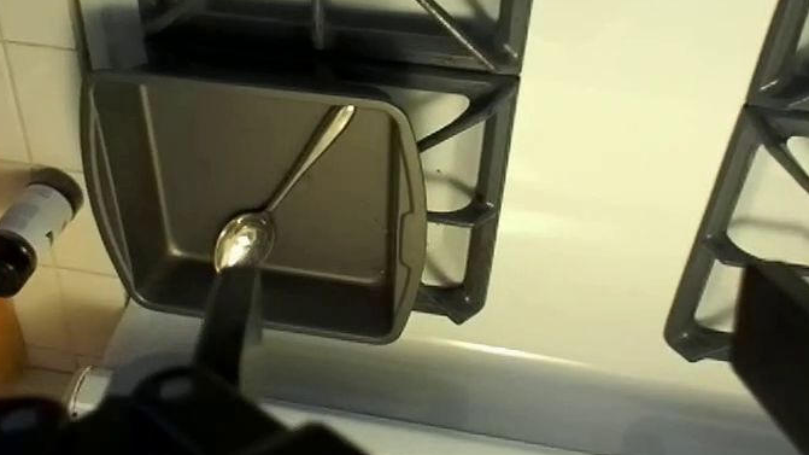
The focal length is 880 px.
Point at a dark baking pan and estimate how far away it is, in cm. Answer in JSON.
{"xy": [194, 140], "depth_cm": 64.7}
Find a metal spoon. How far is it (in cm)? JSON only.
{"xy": [242, 245], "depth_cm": 68.7}
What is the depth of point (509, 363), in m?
0.752
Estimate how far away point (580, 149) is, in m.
0.617
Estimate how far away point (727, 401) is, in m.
0.728
